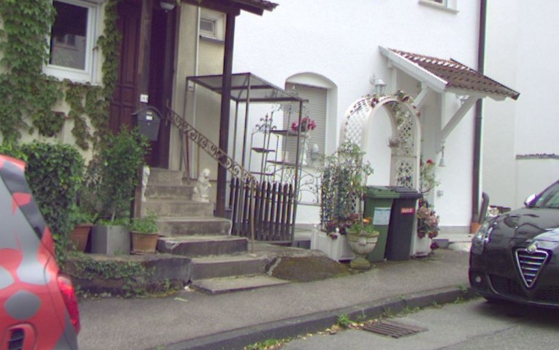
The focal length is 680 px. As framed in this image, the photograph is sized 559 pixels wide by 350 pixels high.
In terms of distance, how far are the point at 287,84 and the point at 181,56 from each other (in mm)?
2095

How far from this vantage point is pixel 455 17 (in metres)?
12.9

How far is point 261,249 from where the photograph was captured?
771cm

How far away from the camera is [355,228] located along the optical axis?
834 cm

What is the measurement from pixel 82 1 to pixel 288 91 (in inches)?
112

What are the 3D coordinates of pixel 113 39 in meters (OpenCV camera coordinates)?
(-2.02, -1.60, 8.06)

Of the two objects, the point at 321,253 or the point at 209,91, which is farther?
the point at 209,91

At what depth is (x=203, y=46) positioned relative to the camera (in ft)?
30.2

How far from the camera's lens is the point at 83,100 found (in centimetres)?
776

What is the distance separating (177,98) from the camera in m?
8.93

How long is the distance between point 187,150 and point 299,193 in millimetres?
1641

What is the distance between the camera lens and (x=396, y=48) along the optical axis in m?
11.5

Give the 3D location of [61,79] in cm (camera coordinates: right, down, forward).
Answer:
(-253, -107, 755)

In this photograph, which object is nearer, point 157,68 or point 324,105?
point 157,68

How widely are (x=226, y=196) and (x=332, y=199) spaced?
65.3 inches

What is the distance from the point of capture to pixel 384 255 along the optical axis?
8992mm

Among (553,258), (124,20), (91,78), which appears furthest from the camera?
(124,20)

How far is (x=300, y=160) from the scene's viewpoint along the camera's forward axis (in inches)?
369

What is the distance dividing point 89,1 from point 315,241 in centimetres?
403

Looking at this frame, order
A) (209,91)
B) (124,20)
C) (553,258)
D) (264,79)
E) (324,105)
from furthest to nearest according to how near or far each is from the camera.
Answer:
(324,105), (264,79), (209,91), (124,20), (553,258)

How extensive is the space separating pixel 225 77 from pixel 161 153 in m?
1.38

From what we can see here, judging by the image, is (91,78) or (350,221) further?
(350,221)

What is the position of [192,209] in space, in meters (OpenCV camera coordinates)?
(-1.02, 0.39, 7.93)
